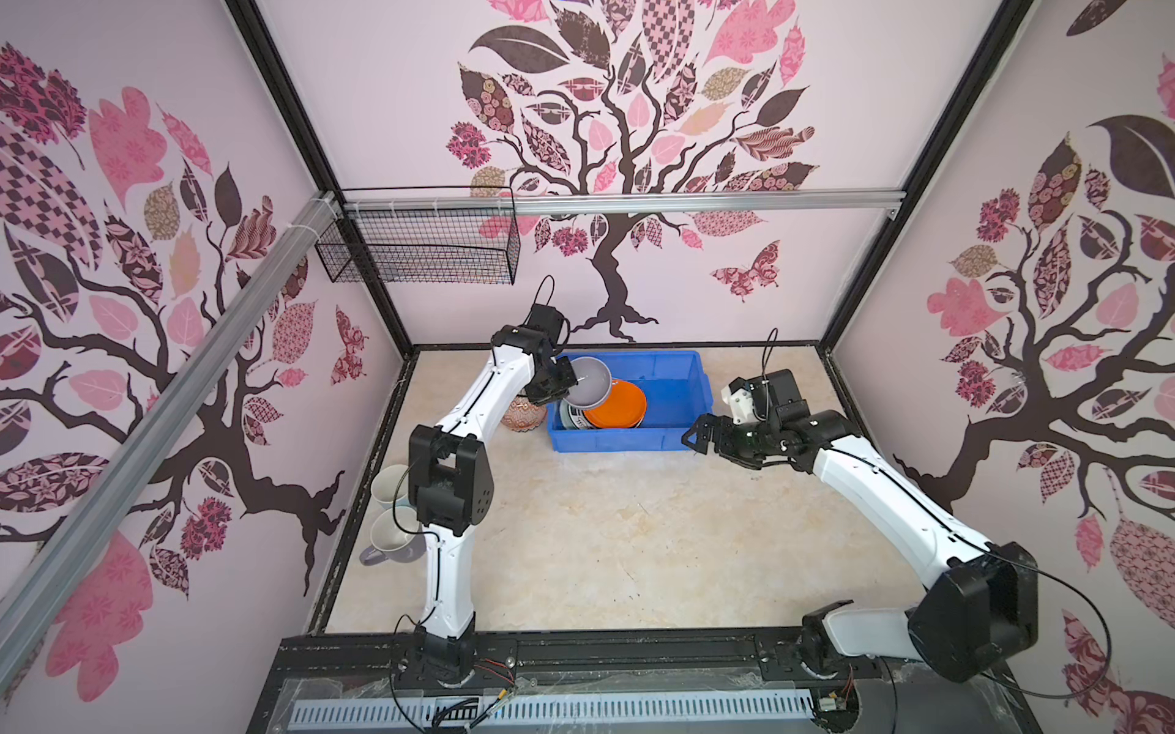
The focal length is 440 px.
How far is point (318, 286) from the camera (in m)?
0.845
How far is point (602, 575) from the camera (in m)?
0.856
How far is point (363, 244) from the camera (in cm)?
98.3
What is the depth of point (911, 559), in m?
0.469
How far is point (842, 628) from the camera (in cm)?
62.2
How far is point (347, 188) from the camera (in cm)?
91.2
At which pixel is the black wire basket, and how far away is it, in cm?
(355, 247), 97.7 cm
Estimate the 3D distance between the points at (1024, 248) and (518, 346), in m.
0.810
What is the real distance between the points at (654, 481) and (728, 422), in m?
0.300
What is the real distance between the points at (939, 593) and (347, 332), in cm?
110.3
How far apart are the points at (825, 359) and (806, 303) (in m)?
0.175
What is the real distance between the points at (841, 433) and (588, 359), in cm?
51.9
